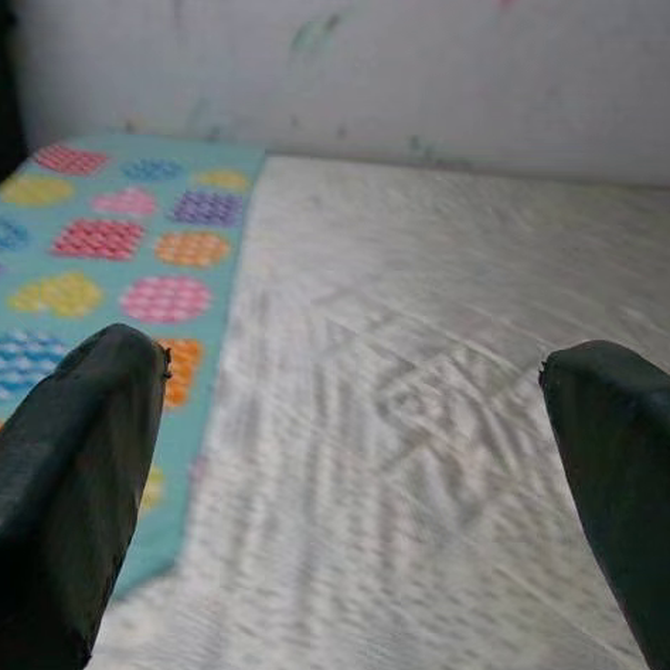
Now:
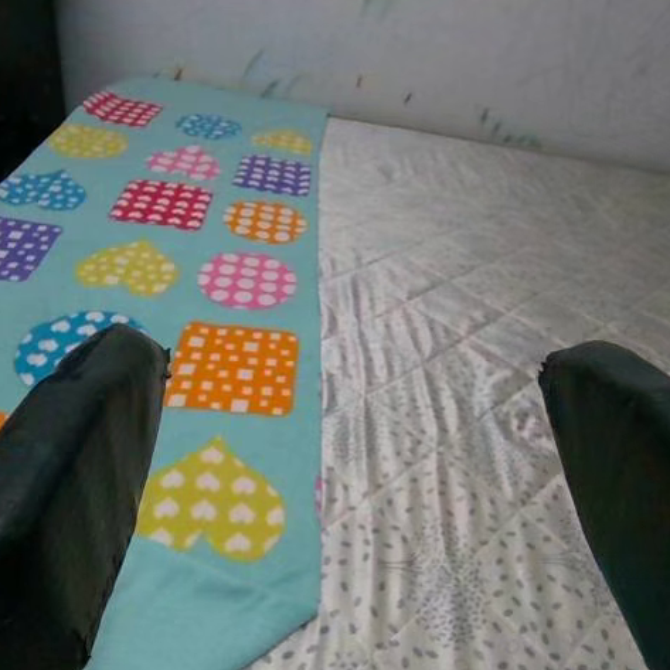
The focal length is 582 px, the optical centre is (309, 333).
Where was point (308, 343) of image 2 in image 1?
[209, 348]
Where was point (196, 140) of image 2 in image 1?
[137, 183]
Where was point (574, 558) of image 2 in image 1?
[422, 512]
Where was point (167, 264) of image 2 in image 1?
[94, 289]
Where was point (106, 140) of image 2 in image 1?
[53, 188]
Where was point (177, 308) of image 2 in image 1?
[95, 325]
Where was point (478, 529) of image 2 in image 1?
[338, 492]
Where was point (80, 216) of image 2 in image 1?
[20, 253]
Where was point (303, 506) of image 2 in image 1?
[177, 479]
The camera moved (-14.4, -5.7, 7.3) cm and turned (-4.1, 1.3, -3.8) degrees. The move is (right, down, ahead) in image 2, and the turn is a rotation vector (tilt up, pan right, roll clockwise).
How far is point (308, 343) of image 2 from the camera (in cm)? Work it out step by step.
Same point in image 1: (209, 348)
Lens distortion: small
Corrected for the turn = (209, 348) rotated by (4.1, -1.3, 3.8) degrees = (196, 299)
Parallax in x = 196 - 308 = -112 px
Pixels from centre = 196 - 309 = -113 px
Depth = (focal length × move right - pixels from centre × move ahead) / parallax = (582 × (-14.4) - (-113) × 7.3) / (-112) = (-8380.8 - (-824.9)) / (-112) = -7555.9 / (-112) = 67.5 cm
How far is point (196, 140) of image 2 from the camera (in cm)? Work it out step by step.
Same point in image 1: (137, 183)
Lens distortion: small
Corrected for the turn = (137, 183) rotated by (4.1, -1.3, 3.8) degrees = (131, 125)
Parallax in x = 131 - 196 = -65 px
Pixels from centre = 131 - 309 = -178 px
Depth = (focal length × move right - pixels from centre × move ahead) / parallax = (582 × (-14.4) - (-178) × 7.3) / (-65) = (-8380.8 - (-1299.4)) / (-65) = -7081.4 / (-65) = 108.9 cm
